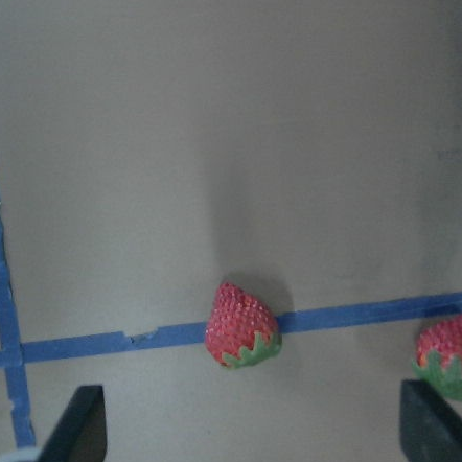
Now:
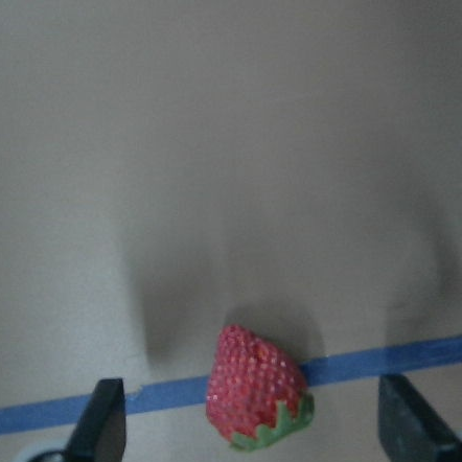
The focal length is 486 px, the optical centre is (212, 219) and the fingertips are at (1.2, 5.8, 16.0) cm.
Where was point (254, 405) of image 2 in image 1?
[239, 334]
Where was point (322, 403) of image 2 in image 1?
[290, 346]
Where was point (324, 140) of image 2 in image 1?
[298, 153]
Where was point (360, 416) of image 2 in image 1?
[317, 357]
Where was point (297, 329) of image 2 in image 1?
[274, 290]
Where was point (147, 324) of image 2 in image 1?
[165, 281]
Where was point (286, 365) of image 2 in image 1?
[263, 309]
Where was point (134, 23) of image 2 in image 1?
[168, 63]
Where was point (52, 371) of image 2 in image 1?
[92, 313]
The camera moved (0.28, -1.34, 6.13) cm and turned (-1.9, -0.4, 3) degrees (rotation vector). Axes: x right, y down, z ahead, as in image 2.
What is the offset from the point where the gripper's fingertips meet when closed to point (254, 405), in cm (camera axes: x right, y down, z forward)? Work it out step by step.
Match in image 1: (239, 334)
Lens distortion: small
Corrected for the turn = (239, 334) rotated by (1.9, 0.4, -3) degrees = (248, 316)
Disparity in y = 316 - 405 = -89 px
Pixels from centre = 316 - 219 = 97 px
Depth = (focal length * move down - pixels from centre * move ahead) / disparity = (486 * (-1.34) - 97 * 6.13) / (-89) = (-651.24 - 594.61) / (-89) = -1245.85 / (-89) = 14.0 cm
Right of the camera = (x - centre x) * depth / focal length = (254 - 212) * 14.0 / 486 = 1.2 cm
Down from the camera = (y - centre y) * depth / focal length = (405 - 219) * 14.0 / 486 = 5.4 cm
Offset = (right, down, depth) - fingertips = (1.2, 5.4, 14.0) - (1.2, 5.8, 16.0) = (0.0, -0.4, -2.0) cm
Between the fingers? yes
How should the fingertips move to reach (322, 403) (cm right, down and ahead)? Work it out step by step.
Match in image 1: (290, 346)
Lens distortion: small
Corrected for the turn = (290, 346) rotated by (1.9, 0.4, -3) degrees = (299, 325)
Disparity in y = 325 - 403 = -78 px
Pixels from centre = 325 - 219 = 106 px
Depth = (focal length * move down - pixels from centre * move ahead) / disparity = (486 * (-1.34) - 106 * 6.13) / (-78) = (-651.24 - 649.78) / (-78) = -1301.02 / (-78) = 16.7 cm
Right of the camera = (x - centre x) * depth / focal length = (322 - 212) * 16.7 / 486 = 3.8 cm
Down from the camera = (y - centre y) * depth / focal length = (403 - 219) * 16.7 / 486 = 6.3 cm
Offset = (right, down, depth) - fingertips = (3.8, 6.3, 16.7) - (1.2, 5.8, 16.0) = (2.6, 0.5, 0.7) cm
Between the fingers? maybe
